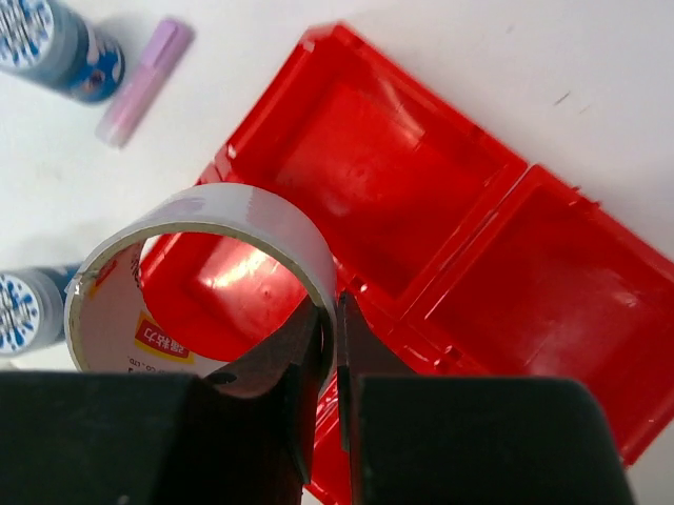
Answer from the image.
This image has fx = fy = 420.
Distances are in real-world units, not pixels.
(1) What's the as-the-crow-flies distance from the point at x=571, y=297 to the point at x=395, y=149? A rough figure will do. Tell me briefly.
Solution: Around 7 inches.
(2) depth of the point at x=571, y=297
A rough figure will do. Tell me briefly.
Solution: 12 inches, roughly.
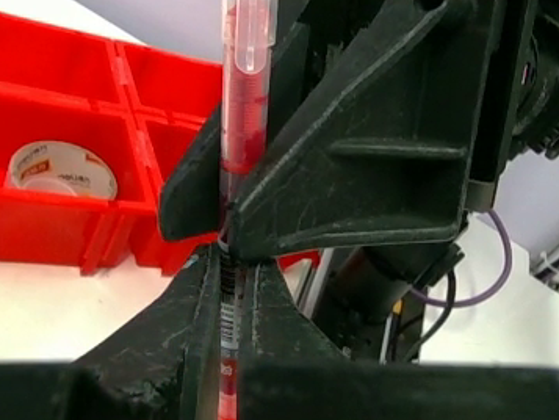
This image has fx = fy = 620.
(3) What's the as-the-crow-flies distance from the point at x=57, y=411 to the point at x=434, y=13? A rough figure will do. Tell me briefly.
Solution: Around 5 inches.
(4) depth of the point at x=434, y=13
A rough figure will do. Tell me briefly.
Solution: 6 inches, roughly.
